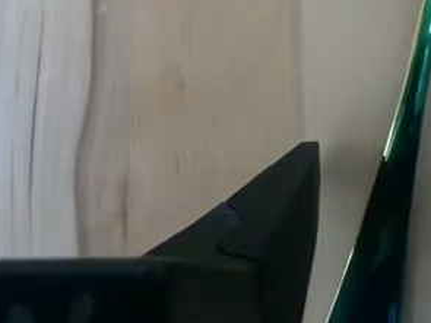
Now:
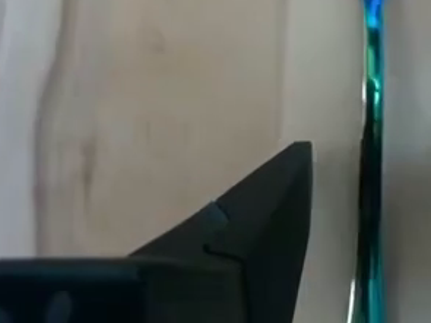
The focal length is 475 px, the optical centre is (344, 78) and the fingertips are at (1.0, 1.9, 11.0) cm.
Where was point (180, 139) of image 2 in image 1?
[207, 172]
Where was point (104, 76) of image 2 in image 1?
[132, 118]
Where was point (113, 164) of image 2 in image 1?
[145, 201]
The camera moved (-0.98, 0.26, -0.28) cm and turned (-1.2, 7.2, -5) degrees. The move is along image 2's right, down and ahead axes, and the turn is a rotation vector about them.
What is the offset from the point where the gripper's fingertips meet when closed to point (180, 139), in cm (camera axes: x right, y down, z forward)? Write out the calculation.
In image 1: (207, 172)
Lens distortion: small
Without the rotation = (207, 172) rotated by (1.2, -7.2, 5) degrees = (133, 150)
Parallax in x = 133 - 180 = -47 px
Pixels from centre = 133 - 344 = -211 px
Depth = (focal length × move right - pixels from centre × move ahead) / parallax = (475 × (-0.98) - (-211) × (-0.28)) / (-47) = (-465.5 - 59.08) / (-47) = -524.58 / (-47) = 11.2 cm
Right of the camera = (x - centre x) × depth / focal length = (180 - 344) × 11.2 / 475 = -3.9 cm
Down from the camera = (y - centre y) × depth / focal length = (139 - 78) × 11.2 / 475 = 1.4 cm
From the fingertips = (right, down, depth) - fingertips = (-3.9, 1.4, 11.2) - (1.0, 1.9, 11.0) = (-4.9, -0.5, 0.2) cm
Is that point where the fingertips would close? maybe
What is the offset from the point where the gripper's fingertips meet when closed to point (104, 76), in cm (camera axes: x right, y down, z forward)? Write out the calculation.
In image 1: (132, 118)
Lens distortion: small
Without the rotation = (132, 118) rotated by (1.2, -7.2, 5) degrees = (54, 88)
Parallax in x = 54 - 104 = -50 px
Pixels from centre = 54 - 344 = -290 px
Depth = (focal length × move right - pixels from centre × move ahead) / parallax = (475 × (-0.98) - (-290) × (-0.28)) / (-50) = (-465.5 - 81.2) / (-50) = -546.7 / (-50) = 10.9 cm
Right of the camera = (x - centre x) × depth / focal length = (104 - 344) × 10.9 / 475 = -5.5 cm
Down from the camera = (y - centre y) × depth / focal length = (76 - 78) × 10.9 / 475 = 0.0 cm
From the fingertips = (right, down, depth) - fingertips = (-5.5, 0.0, 10.9) - (1.0, 1.9, 11.0) = (-6.5, -1.9, -0.1) cm
Is that point where the fingertips would close? no
